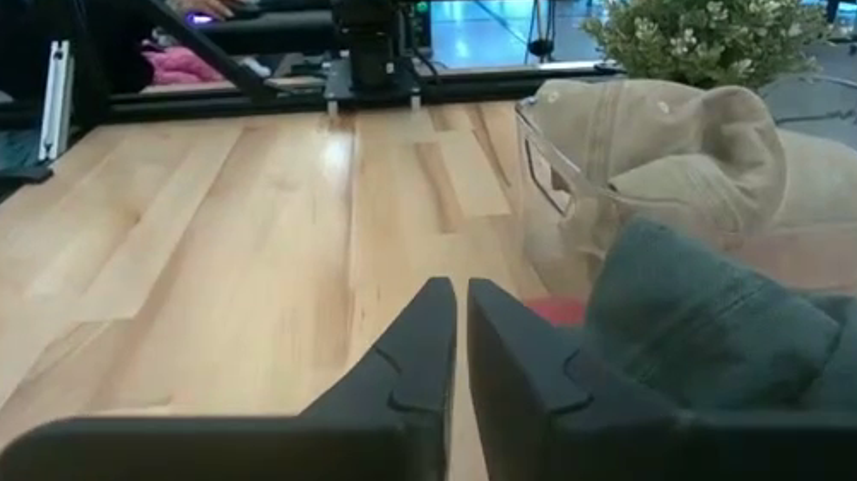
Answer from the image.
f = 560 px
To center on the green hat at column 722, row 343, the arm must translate right.
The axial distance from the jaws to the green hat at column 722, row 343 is 47 millimetres.
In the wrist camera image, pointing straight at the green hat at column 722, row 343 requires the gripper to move down.
